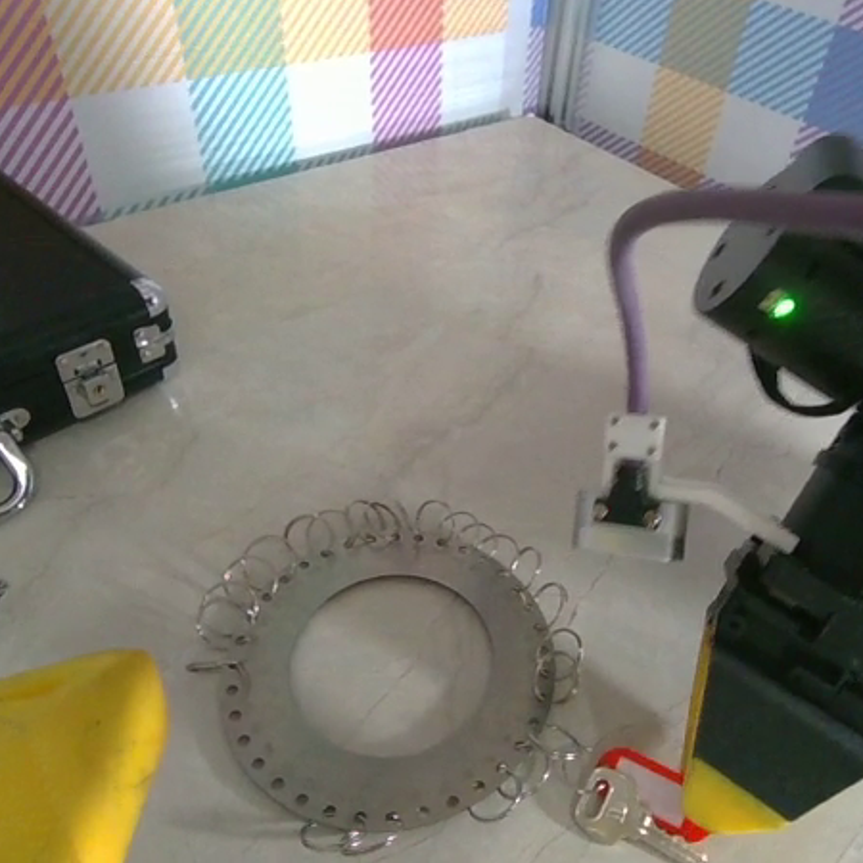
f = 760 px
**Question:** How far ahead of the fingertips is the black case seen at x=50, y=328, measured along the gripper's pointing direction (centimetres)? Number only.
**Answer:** 27.9

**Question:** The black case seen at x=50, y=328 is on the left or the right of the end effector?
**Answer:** left

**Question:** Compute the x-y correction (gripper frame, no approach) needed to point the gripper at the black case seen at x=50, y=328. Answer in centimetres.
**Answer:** left 23.8, down 5.4

